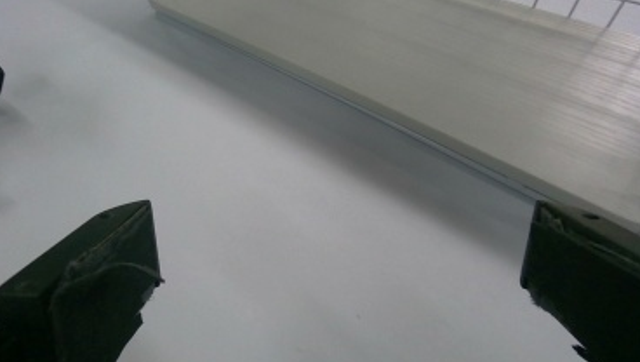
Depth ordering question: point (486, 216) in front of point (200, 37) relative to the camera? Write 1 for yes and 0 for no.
1
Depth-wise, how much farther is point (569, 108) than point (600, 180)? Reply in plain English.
Behind point (600, 180), at a greater camera distance, sits point (569, 108), by 3.1 cm.
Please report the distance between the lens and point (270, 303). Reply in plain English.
Along the camera's viewing axis, point (270, 303) is 17.9 cm out.
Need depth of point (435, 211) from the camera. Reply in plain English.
The camera is separated from point (435, 211) by 20.3 cm.
